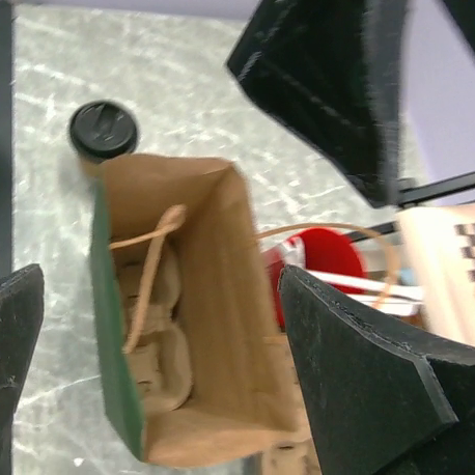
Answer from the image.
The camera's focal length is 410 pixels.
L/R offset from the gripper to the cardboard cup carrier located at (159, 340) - left: 0.7 in
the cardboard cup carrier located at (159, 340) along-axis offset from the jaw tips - 5.3 in
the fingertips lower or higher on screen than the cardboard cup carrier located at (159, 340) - higher
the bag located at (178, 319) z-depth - 20.5 in
